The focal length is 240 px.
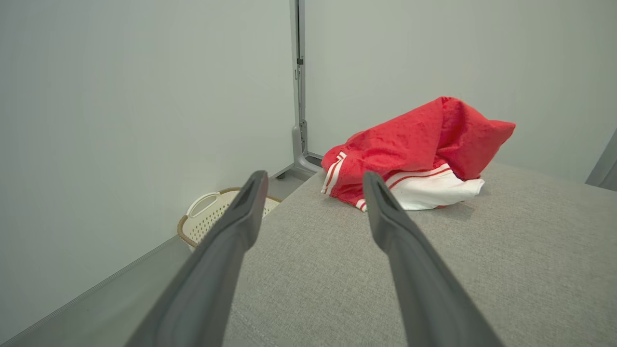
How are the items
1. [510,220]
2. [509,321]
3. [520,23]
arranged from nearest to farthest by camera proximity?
1. [509,321]
2. [510,220]
3. [520,23]

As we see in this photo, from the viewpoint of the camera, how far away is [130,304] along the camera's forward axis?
1.756 feet

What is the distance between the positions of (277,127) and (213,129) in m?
0.27

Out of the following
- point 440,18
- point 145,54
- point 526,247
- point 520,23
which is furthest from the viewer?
point 440,18

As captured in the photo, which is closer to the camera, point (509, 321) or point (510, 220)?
point (509, 321)

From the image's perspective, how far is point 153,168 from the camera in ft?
1.85

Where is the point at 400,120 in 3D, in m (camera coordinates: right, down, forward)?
(0.137, -0.067, 0.346)

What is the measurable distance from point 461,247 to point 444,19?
0.67 m

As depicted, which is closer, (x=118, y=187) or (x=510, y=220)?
(x=510, y=220)

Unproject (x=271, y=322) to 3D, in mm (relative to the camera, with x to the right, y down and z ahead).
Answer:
(-35, 151, 225)

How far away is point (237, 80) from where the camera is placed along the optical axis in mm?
689

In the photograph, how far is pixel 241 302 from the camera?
24.0 cm

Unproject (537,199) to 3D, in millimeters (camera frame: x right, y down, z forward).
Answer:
(343, 50, 338)

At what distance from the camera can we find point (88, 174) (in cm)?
46.3

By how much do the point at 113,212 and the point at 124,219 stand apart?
30 millimetres

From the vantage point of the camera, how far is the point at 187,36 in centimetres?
54.4

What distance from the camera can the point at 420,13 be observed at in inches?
26.55

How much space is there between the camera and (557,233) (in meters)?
0.28

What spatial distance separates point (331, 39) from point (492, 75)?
1.711 feet

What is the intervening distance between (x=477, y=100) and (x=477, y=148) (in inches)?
18.98

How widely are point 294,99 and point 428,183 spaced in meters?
0.69

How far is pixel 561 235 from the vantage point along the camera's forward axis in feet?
0.90
